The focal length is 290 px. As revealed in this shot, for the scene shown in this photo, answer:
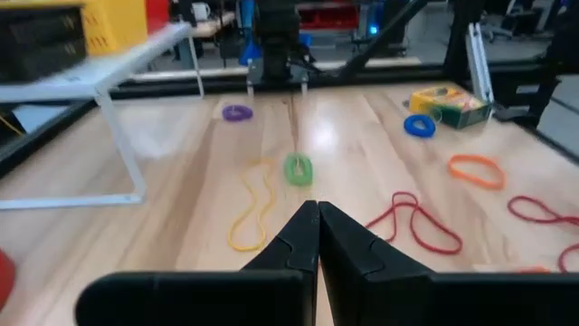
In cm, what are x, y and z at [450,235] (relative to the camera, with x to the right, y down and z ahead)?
(14.6, 6.4, 26.6)

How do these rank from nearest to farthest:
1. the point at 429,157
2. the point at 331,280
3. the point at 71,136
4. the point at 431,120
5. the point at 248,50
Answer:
the point at 331,280 < the point at 429,157 < the point at 431,120 < the point at 71,136 < the point at 248,50

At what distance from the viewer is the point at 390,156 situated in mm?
380

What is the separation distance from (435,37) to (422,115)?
3.82 metres

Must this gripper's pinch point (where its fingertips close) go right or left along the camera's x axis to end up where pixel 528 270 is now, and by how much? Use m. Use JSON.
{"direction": "right", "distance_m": 0.181}

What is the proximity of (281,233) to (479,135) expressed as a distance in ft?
1.43

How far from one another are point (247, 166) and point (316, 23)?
3852mm

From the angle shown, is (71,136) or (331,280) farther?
(71,136)

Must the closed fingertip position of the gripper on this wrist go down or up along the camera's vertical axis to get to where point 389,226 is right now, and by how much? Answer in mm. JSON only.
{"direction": "down", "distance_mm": 40}

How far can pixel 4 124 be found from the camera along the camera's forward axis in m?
1.91

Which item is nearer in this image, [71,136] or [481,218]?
[481,218]

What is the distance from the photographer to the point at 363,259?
0.06 meters

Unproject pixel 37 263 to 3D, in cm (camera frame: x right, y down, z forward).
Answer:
(-23.1, 8.9, 26.4)

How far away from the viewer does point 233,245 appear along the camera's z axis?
268 mm

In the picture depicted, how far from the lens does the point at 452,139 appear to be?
1.346 ft

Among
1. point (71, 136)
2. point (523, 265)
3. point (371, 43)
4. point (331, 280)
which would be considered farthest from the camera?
point (371, 43)

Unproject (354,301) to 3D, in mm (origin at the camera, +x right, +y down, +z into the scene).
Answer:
(14, 30, 64)

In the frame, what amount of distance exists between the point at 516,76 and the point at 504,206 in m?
0.44

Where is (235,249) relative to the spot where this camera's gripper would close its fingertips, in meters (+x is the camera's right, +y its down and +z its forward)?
(-0.061, 0.057, 0.157)

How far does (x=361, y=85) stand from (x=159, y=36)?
1.251ft

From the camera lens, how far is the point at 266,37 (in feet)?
1.77

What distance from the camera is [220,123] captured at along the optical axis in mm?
486

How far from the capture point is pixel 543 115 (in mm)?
633

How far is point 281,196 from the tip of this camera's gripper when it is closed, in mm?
218

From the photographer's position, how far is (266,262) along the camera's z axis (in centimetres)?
6.3

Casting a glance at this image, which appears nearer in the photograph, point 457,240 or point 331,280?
point 331,280

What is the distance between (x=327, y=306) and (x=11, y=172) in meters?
0.45
